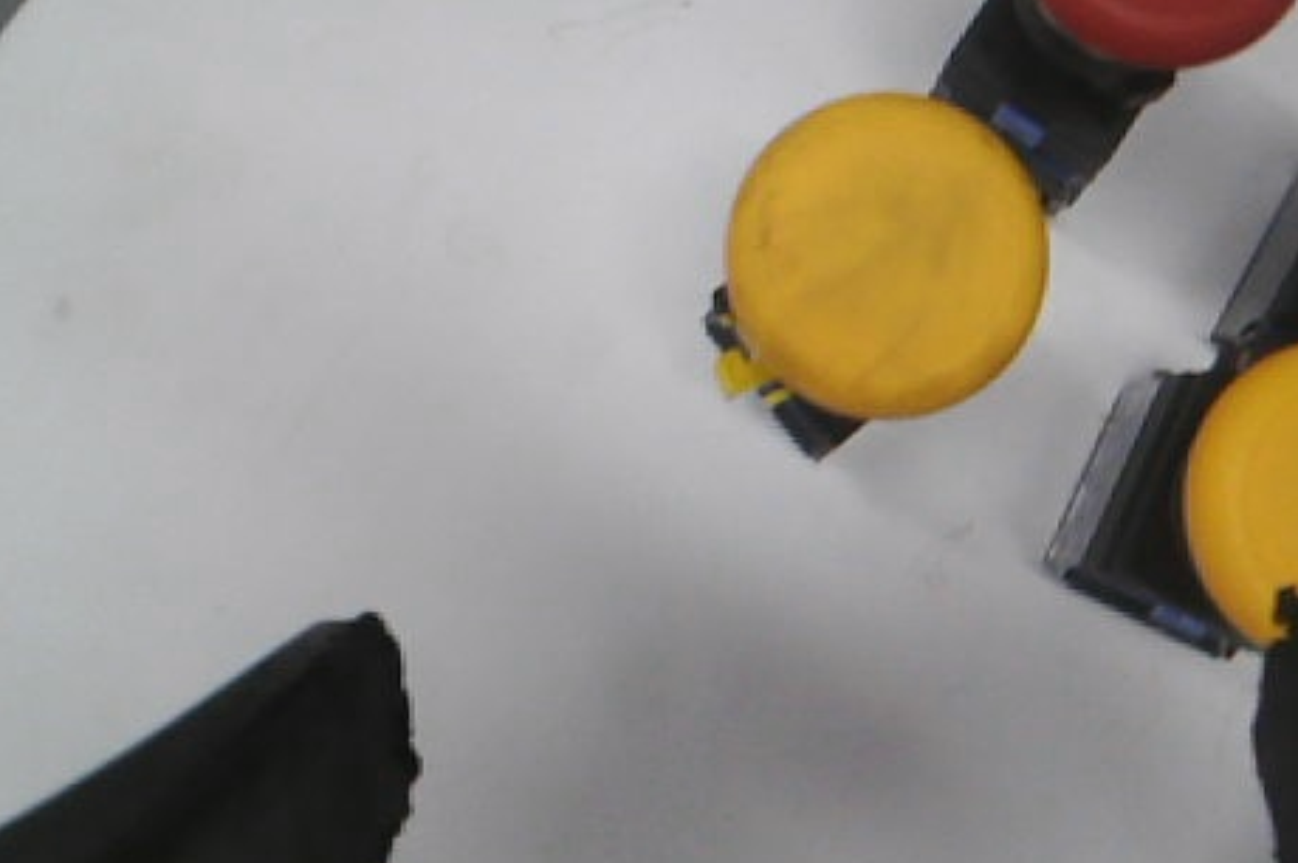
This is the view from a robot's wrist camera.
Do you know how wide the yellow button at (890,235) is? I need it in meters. 0.037 meters.
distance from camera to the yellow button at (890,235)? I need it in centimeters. 16.1 centimeters.
